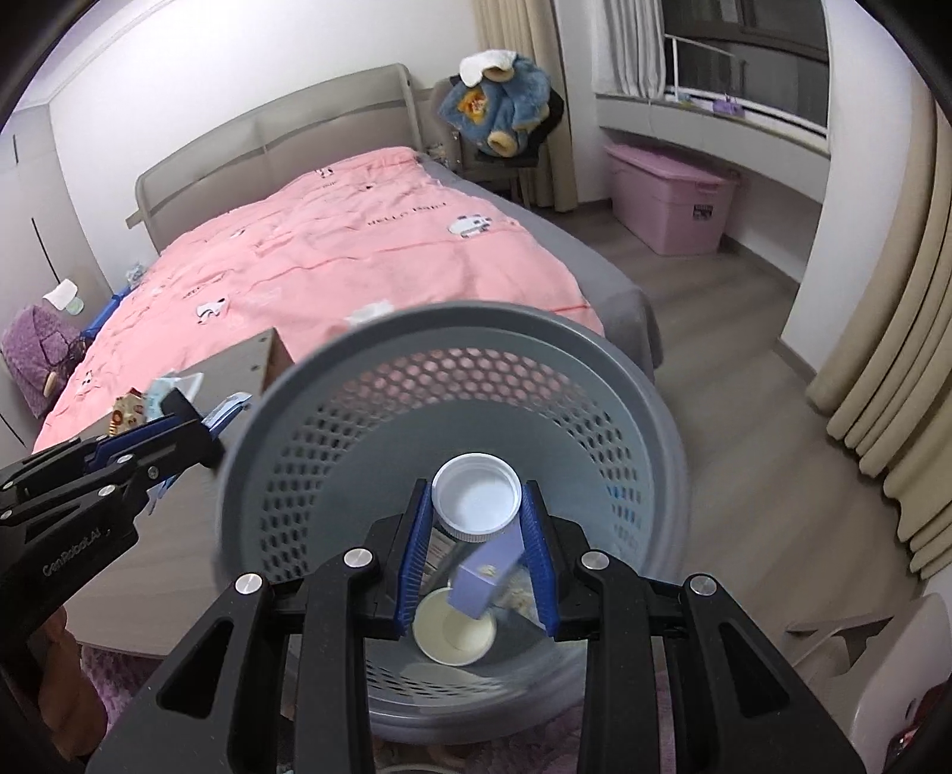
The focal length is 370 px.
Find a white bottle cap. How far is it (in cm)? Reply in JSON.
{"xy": [477, 493], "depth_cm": 12.4}
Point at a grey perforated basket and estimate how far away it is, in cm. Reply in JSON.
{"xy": [417, 388], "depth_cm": 29.9}
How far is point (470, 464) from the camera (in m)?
0.128
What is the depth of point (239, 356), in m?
0.314
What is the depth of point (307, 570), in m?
0.221
